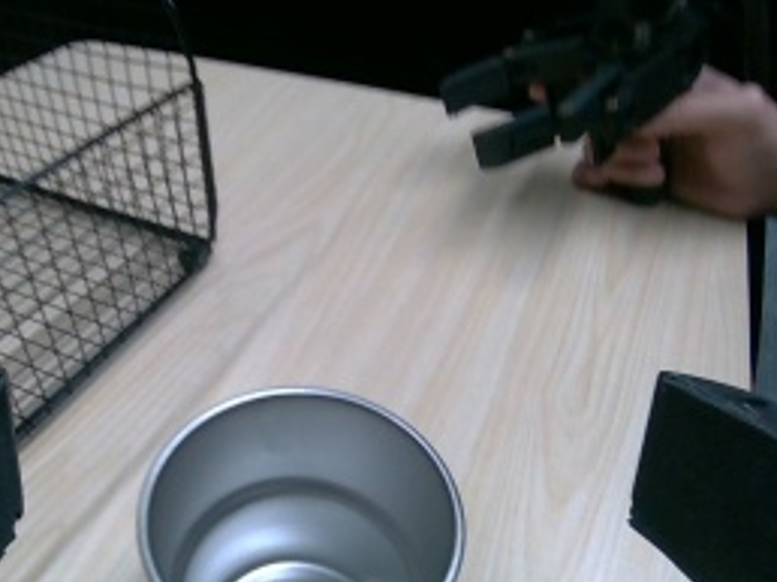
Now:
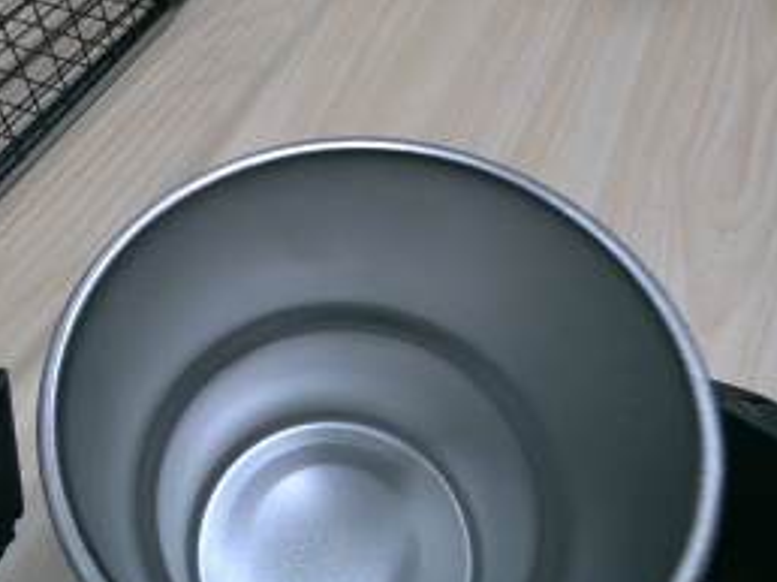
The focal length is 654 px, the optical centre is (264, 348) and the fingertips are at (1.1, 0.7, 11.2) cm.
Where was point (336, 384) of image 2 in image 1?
[297, 534]
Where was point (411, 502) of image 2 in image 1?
out of view
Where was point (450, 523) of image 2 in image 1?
out of view
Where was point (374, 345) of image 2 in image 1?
[318, 505]
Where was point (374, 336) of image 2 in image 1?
[317, 499]
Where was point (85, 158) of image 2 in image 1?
[132, 377]
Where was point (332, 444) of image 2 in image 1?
[296, 579]
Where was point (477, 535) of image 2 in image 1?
out of view
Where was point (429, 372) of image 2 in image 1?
[349, 517]
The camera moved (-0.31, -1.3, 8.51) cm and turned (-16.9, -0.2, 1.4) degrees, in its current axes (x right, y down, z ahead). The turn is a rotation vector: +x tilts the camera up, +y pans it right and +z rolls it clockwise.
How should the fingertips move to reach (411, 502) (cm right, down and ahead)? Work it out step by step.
Same point in image 1: out of view, so can't triangulate
Depth ≈ 12.6 cm
Right of the camera = (x - centre x) * depth / focal length = (411 - 264) * 12.6 / 654 = 2.8 cm
Down from the camera = (y - centre y) * depth / focal length = (502 - 348) * 12.6 / 654 = 3.0 cm
From the fingertips = (right, down, depth) - fingertips = (2.8, 3.0, 12.6) - (1.1, 0.7, 11.2) = (1.7, 2.3, 1.4) cm
Is that point where the fingertips would close? no
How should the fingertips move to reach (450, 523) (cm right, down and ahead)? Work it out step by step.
Same point in image 1: out of view, so can't triangulate
Depth ≈ 12.2 cm
Right of the camera = (x - centre x) * depth / focal length = (450 - 264) * 12.2 / 654 = 3.5 cm
Down from the camera = (y - centre y) * depth / focal length = (523 - 348) * 12.2 / 654 = 3.3 cm
From the fingertips = (right, down, depth) - fingertips = (3.5, 3.3, 12.2) - (1.1, 0.7, 11.2) = (2.4, 2.6, 1.0) cm
Is that point where the fingertips would close? no
